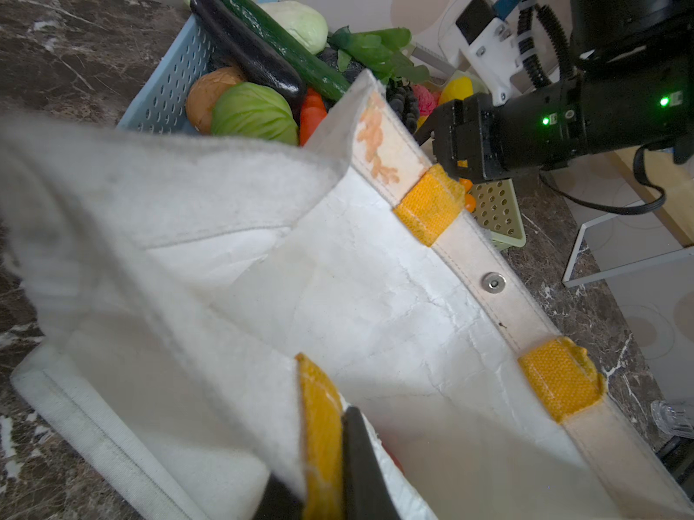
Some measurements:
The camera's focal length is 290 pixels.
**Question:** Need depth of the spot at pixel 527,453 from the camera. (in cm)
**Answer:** The spot at pixel 527,453 sits about 20.8 cm away.

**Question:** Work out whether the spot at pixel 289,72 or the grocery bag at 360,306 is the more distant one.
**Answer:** The spot at pixel 289,72.

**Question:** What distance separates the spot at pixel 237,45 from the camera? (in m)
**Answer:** Approximately 0.277 m.

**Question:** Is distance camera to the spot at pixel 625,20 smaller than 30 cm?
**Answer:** Yes.

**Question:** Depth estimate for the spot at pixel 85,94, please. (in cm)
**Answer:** The depth is 28.1 cm.

